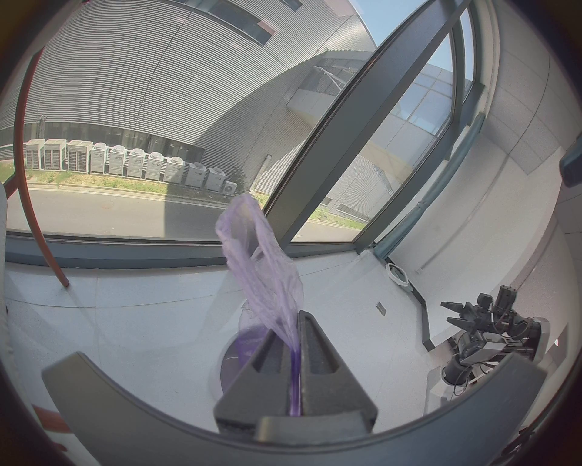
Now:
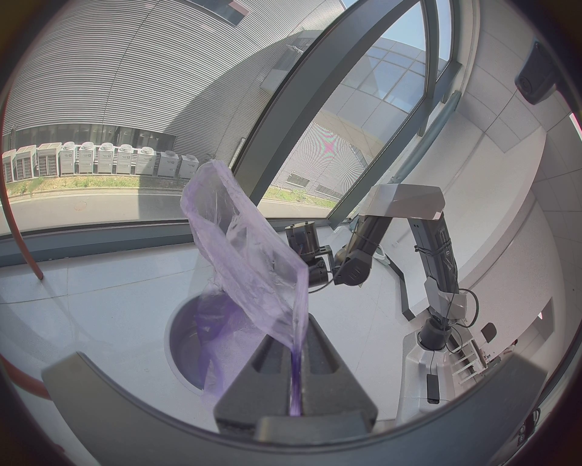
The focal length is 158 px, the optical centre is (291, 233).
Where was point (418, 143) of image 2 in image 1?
[445, 167]
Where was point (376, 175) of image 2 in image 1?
[404, 200]
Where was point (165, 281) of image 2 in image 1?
[198, 304]
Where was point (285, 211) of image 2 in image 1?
[310, 234]
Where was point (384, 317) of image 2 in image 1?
[404, 347]
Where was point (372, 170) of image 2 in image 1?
[401, 195]
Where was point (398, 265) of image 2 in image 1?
[420, 293]
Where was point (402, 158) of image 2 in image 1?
[429, 182]
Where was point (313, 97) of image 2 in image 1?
[359, 132]
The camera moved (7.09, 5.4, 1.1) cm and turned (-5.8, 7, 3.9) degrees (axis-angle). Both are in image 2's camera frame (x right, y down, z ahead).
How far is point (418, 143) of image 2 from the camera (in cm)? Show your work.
Match in image 1: (445, 167)
Lens distortion: too large to triangulate
Estimated depth ≈ 181.6 cm
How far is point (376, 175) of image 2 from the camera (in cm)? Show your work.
Match in image 1: (404, 200)
Lens distortion: too large to triangulate
Estimated depth ≈ 158.5 cm
